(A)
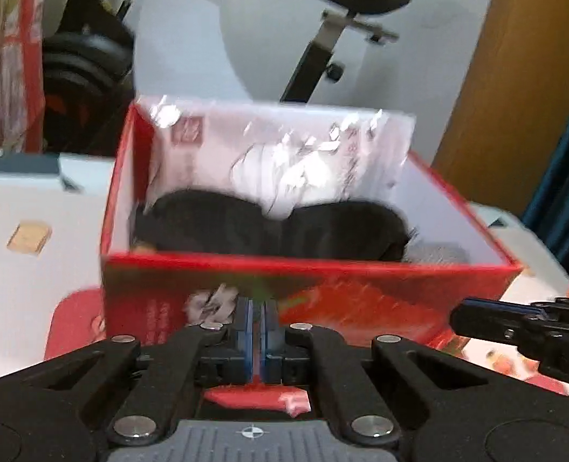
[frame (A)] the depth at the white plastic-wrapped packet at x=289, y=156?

38.3 cm

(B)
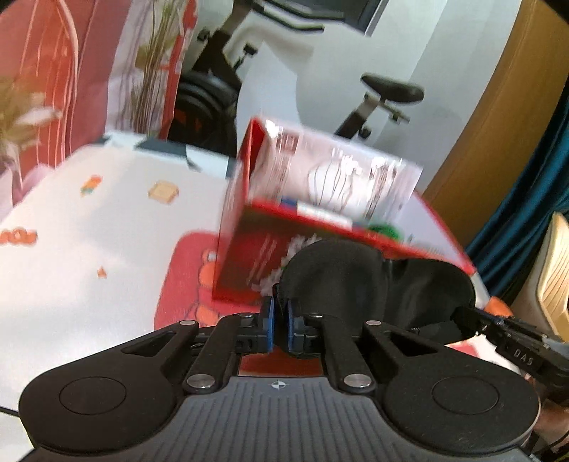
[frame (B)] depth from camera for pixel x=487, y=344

36.9 cm

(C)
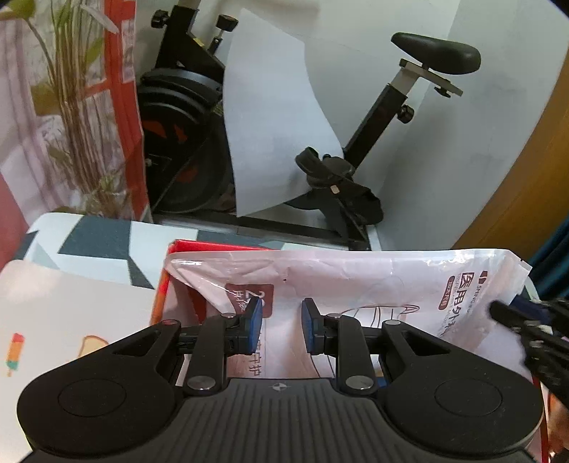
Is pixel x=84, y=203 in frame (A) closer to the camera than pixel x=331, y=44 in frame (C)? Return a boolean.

True

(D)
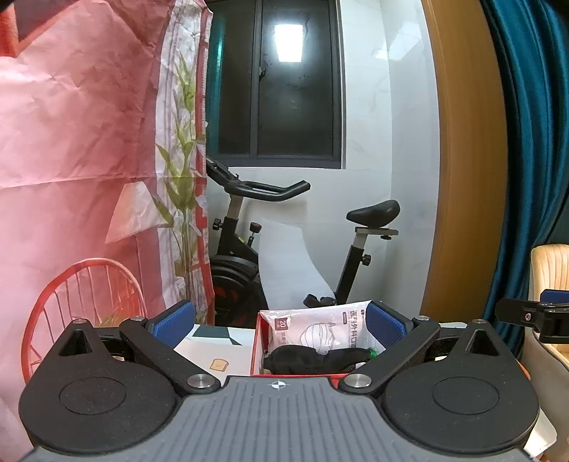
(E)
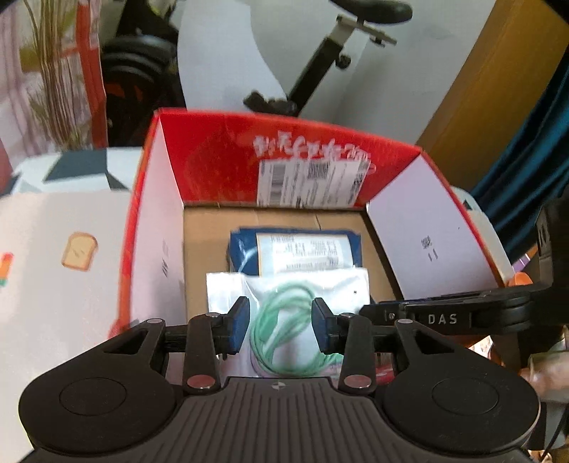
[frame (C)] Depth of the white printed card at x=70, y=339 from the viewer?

19.1 cm

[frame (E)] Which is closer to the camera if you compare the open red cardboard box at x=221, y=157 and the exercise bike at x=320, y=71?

The open red cardboard box

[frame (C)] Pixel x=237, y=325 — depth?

10.0 cm

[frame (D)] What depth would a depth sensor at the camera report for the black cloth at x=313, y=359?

53.0 cm

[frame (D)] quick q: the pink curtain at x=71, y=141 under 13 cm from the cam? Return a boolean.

False

